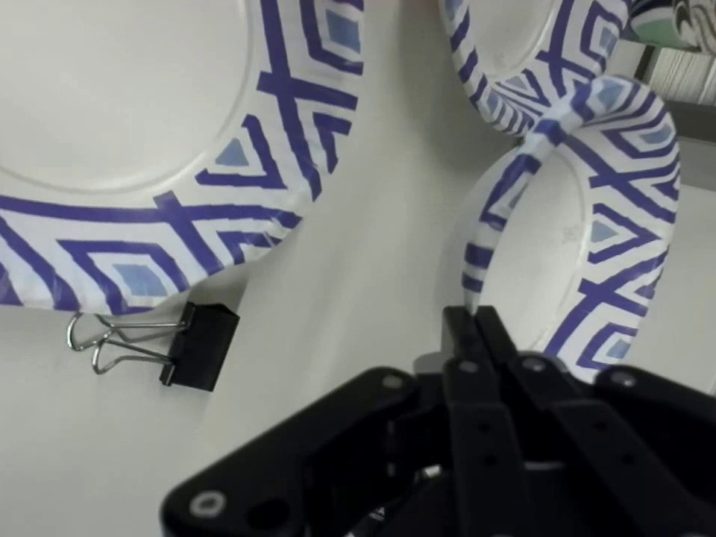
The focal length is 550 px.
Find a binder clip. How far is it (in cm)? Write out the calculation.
Location: (203, 330)
Opposite edges: (67, 327), (228, 349)
Size in pixels = √((228 − 67)² + (349 − 327)²) = 162 px
True size ≈ 5.6 cm
Depth = focal length × true size / size in pixels = 550 × 5.6 / 162 = 19.0 cm
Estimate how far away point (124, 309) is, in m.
0.16
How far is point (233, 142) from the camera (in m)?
0.20
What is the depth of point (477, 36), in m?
0.27
